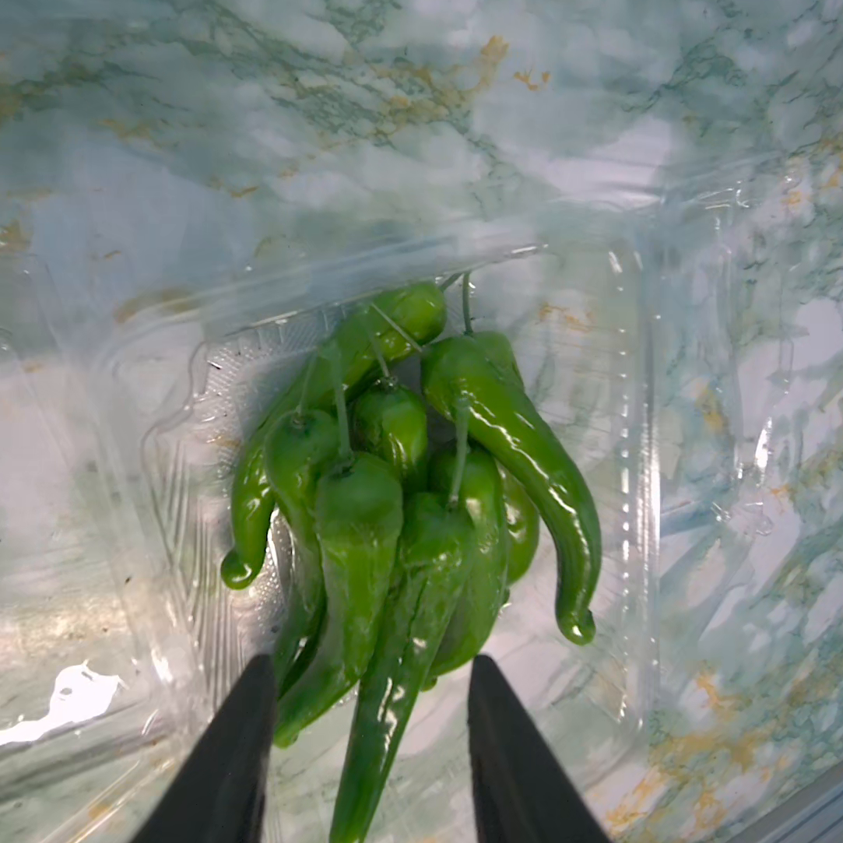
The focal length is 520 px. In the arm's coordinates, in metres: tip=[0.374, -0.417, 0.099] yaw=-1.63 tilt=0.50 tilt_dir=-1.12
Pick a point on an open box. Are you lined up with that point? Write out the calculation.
Open box: at (640, 435)
Going straight down, the gripper lands at: (261, 523)
Gap right in the picture ≈ 0.168 m
Gap up in the picture ≈ 0.000 m
Picture right, in the arm's axes = (cos(yaw), sin(yaw)) = (cos(-1.63), sin(-1.63)) = (-0.059, -0.998)
Picture up, in the arm's axes = (-sin(yaw), cos(yaw)) = (0.998, -0.059)
Move = gap right × picture right + gap up × picture up = 0.168 × (-0.059, -0.998) + 0.000 × (0.998, -0.059) = (-0.010, -0.168) m
Target = tip + move = (0.374, -0.417) + (-0.010, -0.168) = (0.364, -0.585) m
Distance to move = √((-0.010)² + (-0.168)²) = 0.168 m
Lined up (within 0.02 m)? 0.168 ≥ 0.02, so no
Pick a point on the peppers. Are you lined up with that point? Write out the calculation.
Peppers: at (391, 515)
Going straight down, the gripper lands at: (261, 523)
Gap right in the picture ≈ 0.025 m
Gap up in the picture ≈ 0.012 m
Picture right, in the arm's axes = (cos(yaw), sin(yaw)) = (cos(-1.63), sin(-1.63)) = (-0.059, -0.998)
Picture up, in the arm's axes = (-sin(yaw), cos(yaw)) = (0.998, -0.059)
Move = gap right × picture right + gap up × picture up = 0.025 × (-0.059, -0.998) + 0.012 × (0.998, -0.059) = (0.011, -0.026) m
Target = tip + move = (0.374, -0.417) + (0.011, -0.026) = (0.385, -0.443) m
Distance to move = √(0.011² + (-0.026)²) = 0.028 m
Lined up (within 0.02 m)? 0.028 ≥ 0.02, so no
